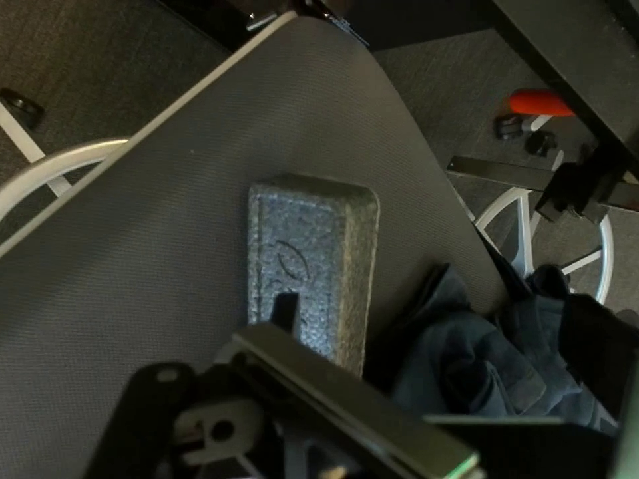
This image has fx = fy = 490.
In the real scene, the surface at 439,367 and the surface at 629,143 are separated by 17.2 cm, point to point.
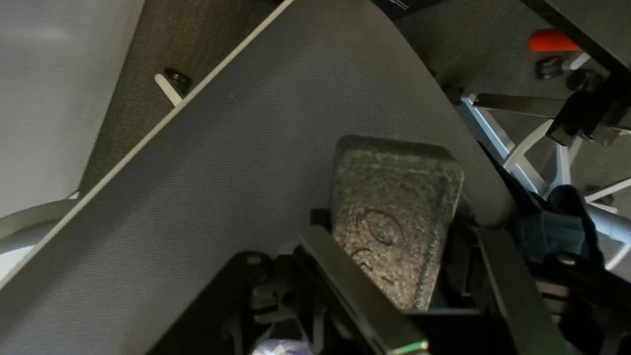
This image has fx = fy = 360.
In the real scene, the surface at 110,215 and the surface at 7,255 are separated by 10.5 cm, point to point.
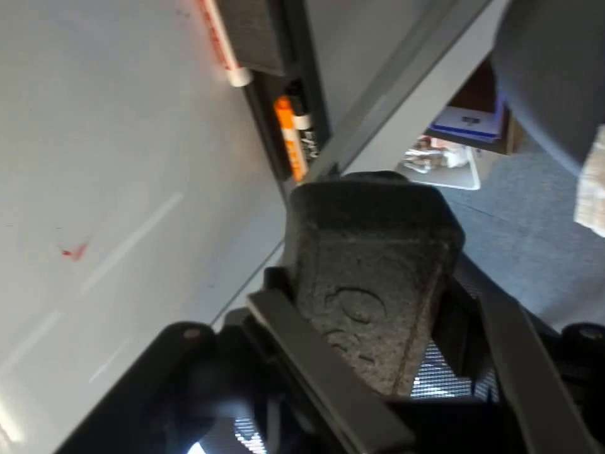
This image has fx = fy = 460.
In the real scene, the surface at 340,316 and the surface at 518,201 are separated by 171.4 cm, point to point.
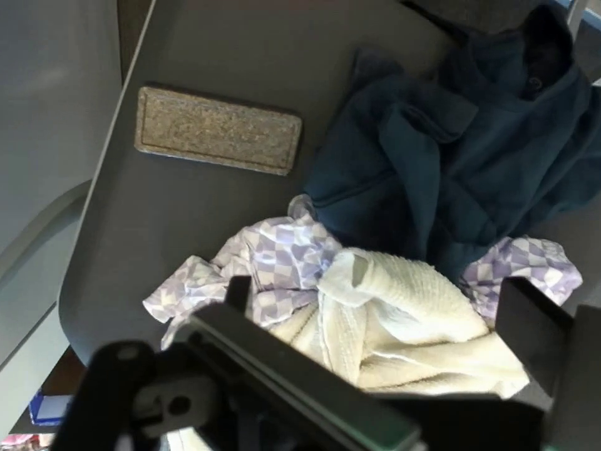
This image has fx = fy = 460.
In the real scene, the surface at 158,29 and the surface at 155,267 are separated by 20.6 cm, point to point.
